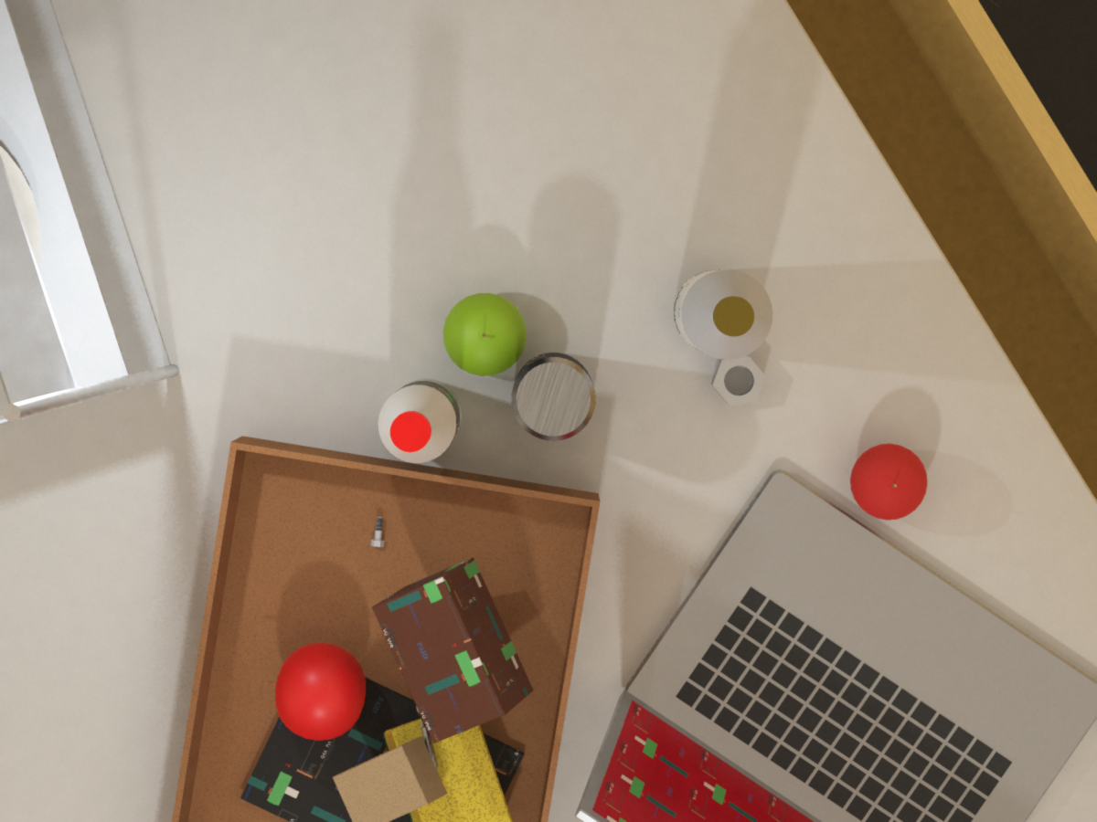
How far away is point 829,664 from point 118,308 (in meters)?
0.659

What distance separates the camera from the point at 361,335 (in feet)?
6.878

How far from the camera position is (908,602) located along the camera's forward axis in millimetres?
2096

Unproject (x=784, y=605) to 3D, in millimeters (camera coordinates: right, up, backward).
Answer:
(196, -161, -2096)

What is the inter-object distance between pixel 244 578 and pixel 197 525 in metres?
0.059

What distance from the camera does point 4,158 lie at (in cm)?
186.0

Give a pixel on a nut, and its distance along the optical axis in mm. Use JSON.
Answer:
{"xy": [749, 394], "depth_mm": 2078}

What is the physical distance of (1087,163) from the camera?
118.96 inches

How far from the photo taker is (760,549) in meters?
2.094

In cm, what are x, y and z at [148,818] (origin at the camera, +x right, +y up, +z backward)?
(-33.5, -34.2, -211.9)

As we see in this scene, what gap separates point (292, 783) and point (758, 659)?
401 millimetres

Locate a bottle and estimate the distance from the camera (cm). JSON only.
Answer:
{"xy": [723, 313], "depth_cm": 187.3}

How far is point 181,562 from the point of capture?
210.7cm

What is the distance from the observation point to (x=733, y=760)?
210.3cm

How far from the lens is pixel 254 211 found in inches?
82.31

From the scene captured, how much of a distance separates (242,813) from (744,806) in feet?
1.378
